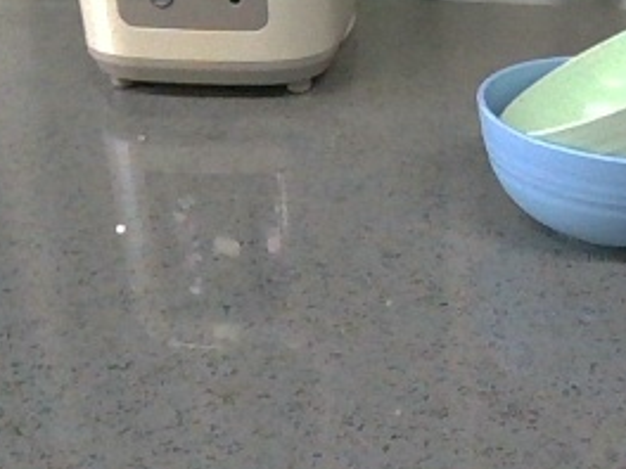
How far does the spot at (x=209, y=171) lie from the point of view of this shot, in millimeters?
499 mm

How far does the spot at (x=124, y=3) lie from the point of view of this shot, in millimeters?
564 mm

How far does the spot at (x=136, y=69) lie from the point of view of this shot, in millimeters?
584 mm

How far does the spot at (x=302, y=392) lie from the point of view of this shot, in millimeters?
331 mm

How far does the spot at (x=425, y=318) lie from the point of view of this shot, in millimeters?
370 mm

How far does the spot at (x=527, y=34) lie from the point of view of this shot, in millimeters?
719 mm

